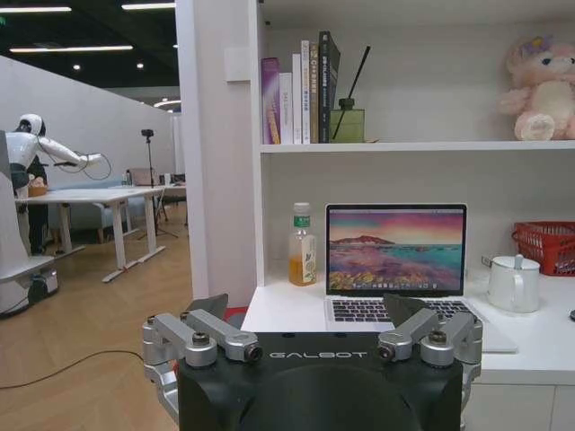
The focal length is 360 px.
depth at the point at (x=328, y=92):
33.2 inches
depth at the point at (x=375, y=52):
39.0 inches
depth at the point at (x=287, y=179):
42.1 inches
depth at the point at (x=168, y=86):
232.3 inches
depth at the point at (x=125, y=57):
228.2 inches
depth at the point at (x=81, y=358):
76.0 inches
